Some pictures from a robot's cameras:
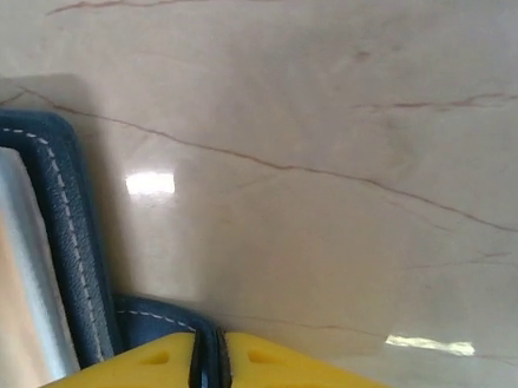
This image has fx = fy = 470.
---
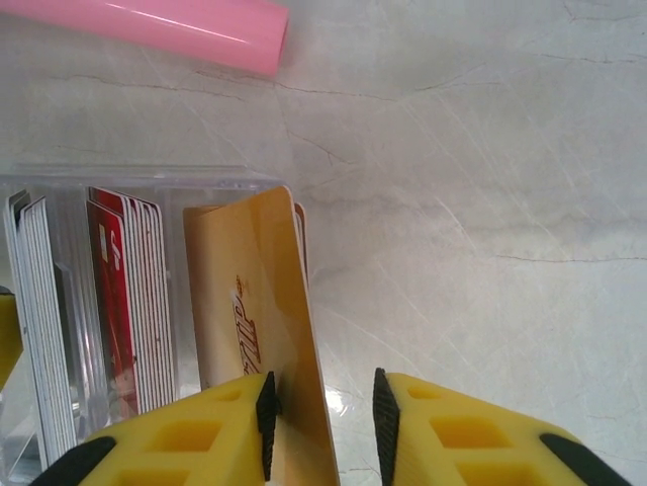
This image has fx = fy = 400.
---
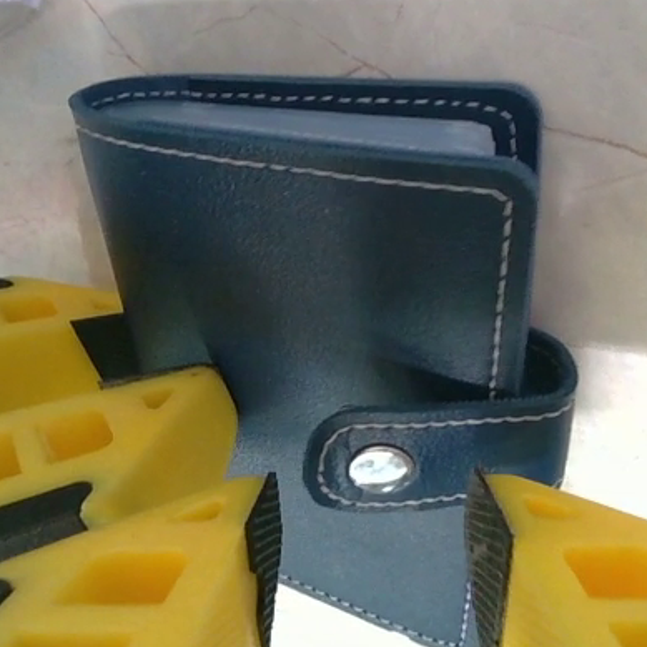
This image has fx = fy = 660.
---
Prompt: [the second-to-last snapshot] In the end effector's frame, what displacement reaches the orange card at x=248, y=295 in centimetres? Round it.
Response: left: 2 centimetres, up: 1 centimetre, forward: 2 centimetres

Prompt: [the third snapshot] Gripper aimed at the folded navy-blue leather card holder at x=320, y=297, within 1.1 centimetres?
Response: no

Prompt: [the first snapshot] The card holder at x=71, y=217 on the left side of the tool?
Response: yes

